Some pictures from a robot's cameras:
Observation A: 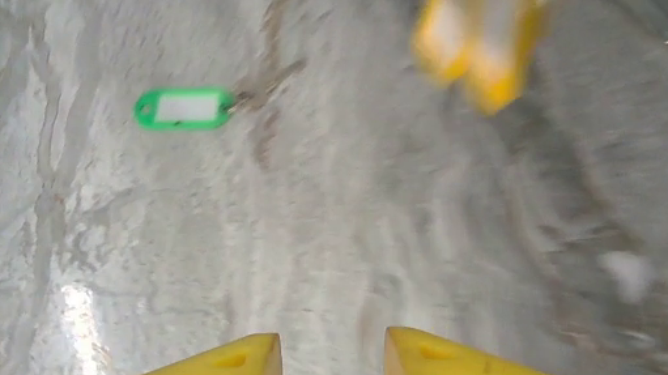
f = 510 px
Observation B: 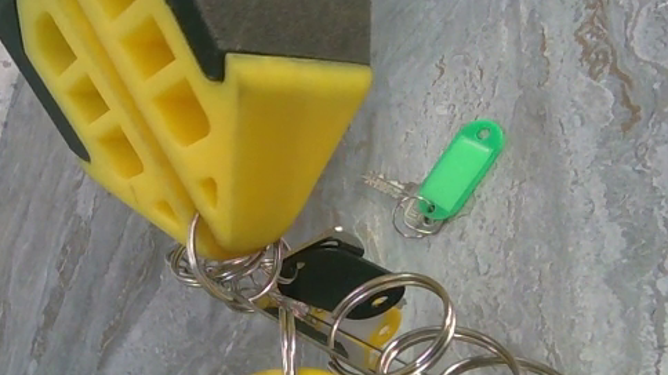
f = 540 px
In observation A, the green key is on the left.
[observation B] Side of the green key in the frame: right.
